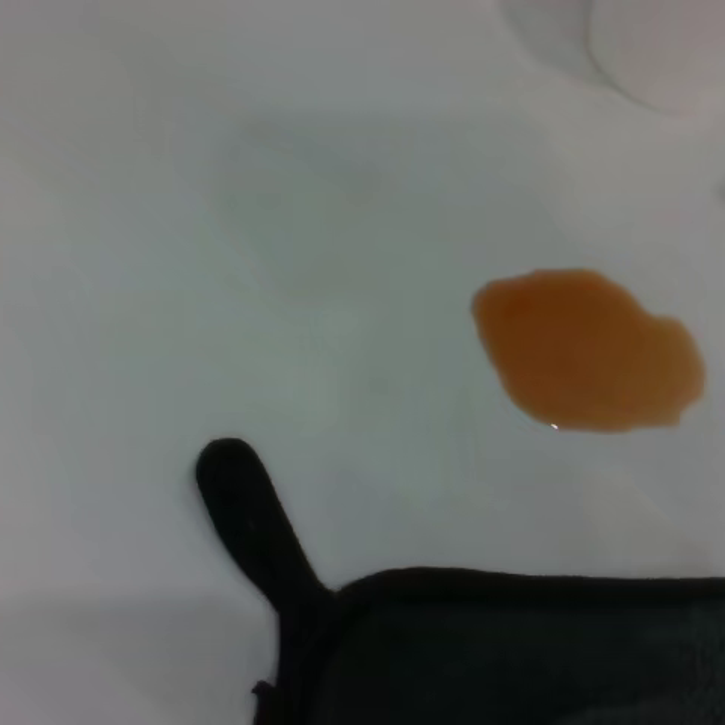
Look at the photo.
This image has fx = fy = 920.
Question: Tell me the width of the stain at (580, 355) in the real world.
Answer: Roughly 60 millimetres

